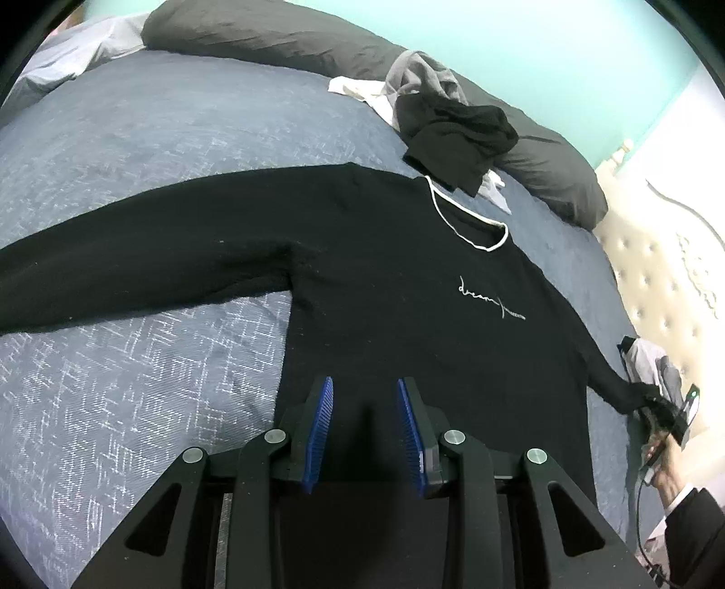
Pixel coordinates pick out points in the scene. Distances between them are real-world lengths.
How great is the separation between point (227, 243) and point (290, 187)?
0.114 metres

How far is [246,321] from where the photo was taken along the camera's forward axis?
180 millimetres

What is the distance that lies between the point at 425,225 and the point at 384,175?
0.278ft

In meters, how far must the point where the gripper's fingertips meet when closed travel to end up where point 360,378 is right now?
0.065

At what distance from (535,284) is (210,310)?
450 millimetres

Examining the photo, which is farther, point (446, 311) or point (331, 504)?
point (446, 311)

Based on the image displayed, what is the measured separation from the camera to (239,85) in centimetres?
38.4

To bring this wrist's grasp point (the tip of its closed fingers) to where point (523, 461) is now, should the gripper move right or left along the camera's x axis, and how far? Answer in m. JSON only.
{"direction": "right", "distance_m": 0.048}

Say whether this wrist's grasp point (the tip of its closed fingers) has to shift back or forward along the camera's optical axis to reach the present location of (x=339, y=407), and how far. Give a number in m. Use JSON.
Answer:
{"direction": "forward", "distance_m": 0.046}

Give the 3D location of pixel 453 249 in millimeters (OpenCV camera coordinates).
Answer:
(117, -78, 344)

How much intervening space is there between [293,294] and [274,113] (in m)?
0.350

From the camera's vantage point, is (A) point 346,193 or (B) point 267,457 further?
(A) point 346,193

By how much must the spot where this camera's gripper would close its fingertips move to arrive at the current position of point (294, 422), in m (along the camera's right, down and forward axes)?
(-0.023, 0.004, -0.044)

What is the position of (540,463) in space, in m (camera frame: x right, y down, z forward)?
(0.051, 0.045, 0.060)

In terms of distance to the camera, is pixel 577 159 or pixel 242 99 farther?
pixel 577 159

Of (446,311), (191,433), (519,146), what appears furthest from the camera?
(519,146)

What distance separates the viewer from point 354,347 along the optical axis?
20.3 cm

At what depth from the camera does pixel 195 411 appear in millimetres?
137

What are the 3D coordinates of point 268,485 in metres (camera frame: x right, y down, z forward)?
(-0.024, 0.044, 0.057)

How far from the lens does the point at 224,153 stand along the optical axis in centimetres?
25.1

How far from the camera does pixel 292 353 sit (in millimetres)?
181

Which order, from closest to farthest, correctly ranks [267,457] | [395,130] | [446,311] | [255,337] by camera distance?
[267,457]
[255,337]
[446,311]
[395,130]

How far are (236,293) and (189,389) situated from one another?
7.5 cm

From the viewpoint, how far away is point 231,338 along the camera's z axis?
0.169 m

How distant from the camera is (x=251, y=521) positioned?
45mm

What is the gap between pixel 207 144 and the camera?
9.73 inches
